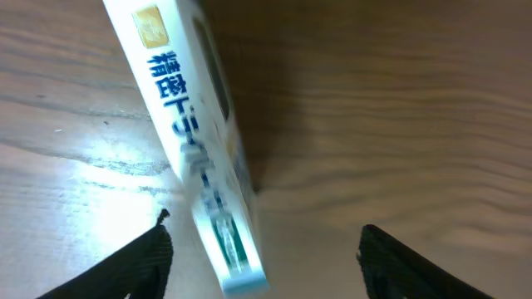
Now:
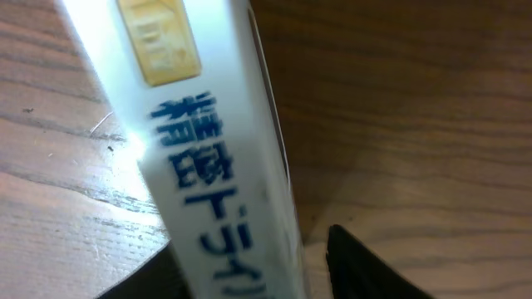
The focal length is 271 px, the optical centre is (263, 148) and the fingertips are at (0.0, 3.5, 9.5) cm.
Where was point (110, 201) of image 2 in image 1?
[106, 167]
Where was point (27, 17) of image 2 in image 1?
[44, 28]
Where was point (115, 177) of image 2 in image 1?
[109, 146]
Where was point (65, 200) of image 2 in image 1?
[68, 169]
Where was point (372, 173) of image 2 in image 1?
[299, 131]
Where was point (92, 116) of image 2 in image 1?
[92, 99]
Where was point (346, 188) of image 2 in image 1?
[281, 143]
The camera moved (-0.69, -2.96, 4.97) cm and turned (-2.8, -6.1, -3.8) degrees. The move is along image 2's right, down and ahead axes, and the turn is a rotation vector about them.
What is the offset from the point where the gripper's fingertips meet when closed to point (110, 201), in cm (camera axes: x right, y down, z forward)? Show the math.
In image 1: (106, 167)
Lens distortion: small
Corrected for the turn = (106, 167) rotated by (2.8, 6.1, 3.8) degrees = (142, 144)
Disparity in y = 144 - 201 = -57 px
Pixels from centre = 144 - 148 = -4 px
Depth = (focal length * move down - pixels from centre * move ahead) / disparity = (271 * (-2.96) - (-4) * 4.97) / (-57) = (-802.16 - (-19.88)) / (-57) = -782.28 / (-57) = 13.7 cm
Right of the camera = (x - centre x) * depth / focal length = (110 - 263) * 13.7 / 271 = -7.7 cm
Down from the camera = (y - centre y) * depth / focal length = (201 - 148) * 13.7 / 271 = 2.7 cm
From the fingertips = (right, down, depth) - fingertips = (-7.7, 2.7, 13.7) - (0.0, 3.5, 9.5) = (-7.7, -0.8, 4.2) cm
Between the fingers? no
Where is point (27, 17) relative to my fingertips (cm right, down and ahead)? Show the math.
In image 1: (44, 28)
Lens distortion: small
Corrected for the turn = (44, 28) rotated by (2.8, 6.1, 3.8) degrees = (92, 9)
Disparity in x = 92 - 27 = 65 px
Pixels from centre = 92 - 263 = -171 px
Depth = (focal length * move right - pixels from centre * move ahead) / disparity = (271 * (-0.69) - (-171) * 4.97) / 65 = (-186.99 - (-849.87)) / 65 = 662.88 / 65 = 10.2 cm
Right of the camera = (x - centre x) * depth / focal length = (27 - 263) * 10.2 / 271 = -8.9 cm
Down from the camera = (y - centre y) * depth / focal length = (17 - 148) * 10.2 / 271 = -4.9 cm
From the fingertips = (right, down, depth) - fingertips = (-8.9, -4.9, 10.2) - (0.0, 3.5, 9.5) = (-8.9, -8.4, 0.7) cm
Between the fingers? no
